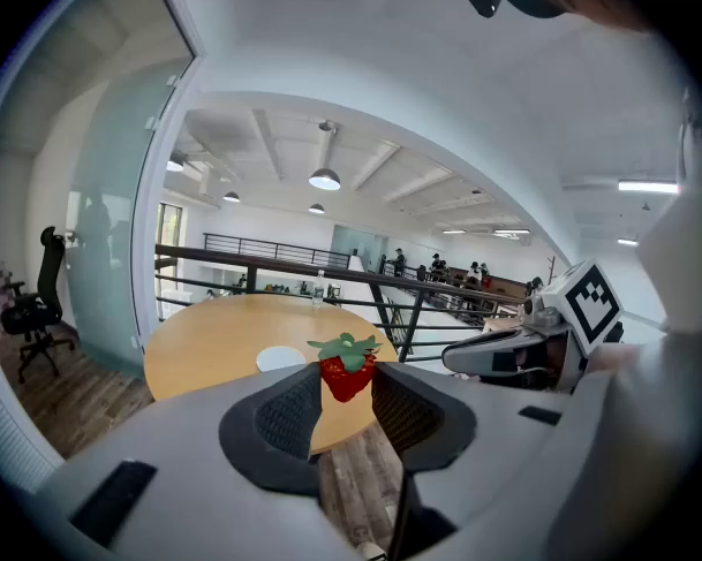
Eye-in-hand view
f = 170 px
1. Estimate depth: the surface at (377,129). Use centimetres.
Approx. 116.7 centimetres
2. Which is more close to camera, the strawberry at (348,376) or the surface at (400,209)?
The strawberry at (348,376)
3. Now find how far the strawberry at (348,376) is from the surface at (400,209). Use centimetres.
Approx. 808.0 centimetres
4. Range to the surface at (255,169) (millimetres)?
Approx. 4909 millimetres
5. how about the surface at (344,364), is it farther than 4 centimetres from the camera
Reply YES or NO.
YES
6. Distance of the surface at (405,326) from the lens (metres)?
Approx. 1.497 metres
